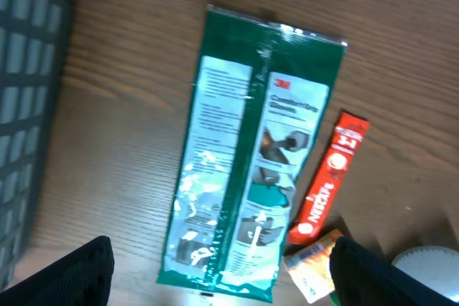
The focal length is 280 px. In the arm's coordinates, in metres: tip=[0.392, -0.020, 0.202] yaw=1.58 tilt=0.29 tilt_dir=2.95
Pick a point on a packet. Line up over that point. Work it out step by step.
Packet: at (269, 63)
Spot straight below the gripper: (210, 153)
Offset right in the image ≈ 0.058 m
Offset up in the image ≈ 0.090 m
Image right, in the arm's axes = (cos(yaw), sin(yaw)) = (cos(1.58), sin(1.58)) = (-0.009, 1.000)
Image up, in the arm's axes = (-sin(yaw), cos(yaw)) = (-1.000, -0.009)
Move = offset right × image right + offset up × image up = 0.058 × (-0.009, 1.000) + 0.090 × (-1.000, -0.009) = (-0.091, 0.057) m
Target = tip + move = (0.392, -0.020) + (-0.091, 0.057) = (0.301, 0.037) m
Length of the move = √((-0.091)² + 0.057²) = 0.107 m
Lined up before the move (within 0.02 m)? 0.107 ≥ 0.02, so no
